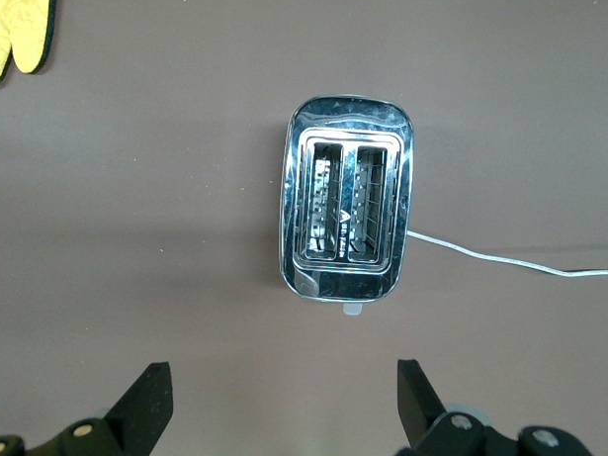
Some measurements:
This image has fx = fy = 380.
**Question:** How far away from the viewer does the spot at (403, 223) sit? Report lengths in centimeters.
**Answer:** 47.5 centimeters, roughly.

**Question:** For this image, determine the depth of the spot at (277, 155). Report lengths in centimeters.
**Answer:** About 63.3 centimeters.

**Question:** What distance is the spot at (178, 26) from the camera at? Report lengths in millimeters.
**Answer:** I'd say 609 millimeters.

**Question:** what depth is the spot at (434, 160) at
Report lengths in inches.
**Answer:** Somewhere near 24.9 inches.

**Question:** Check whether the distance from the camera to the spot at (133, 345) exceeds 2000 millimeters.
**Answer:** no

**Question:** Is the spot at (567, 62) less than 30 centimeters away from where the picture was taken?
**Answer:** no

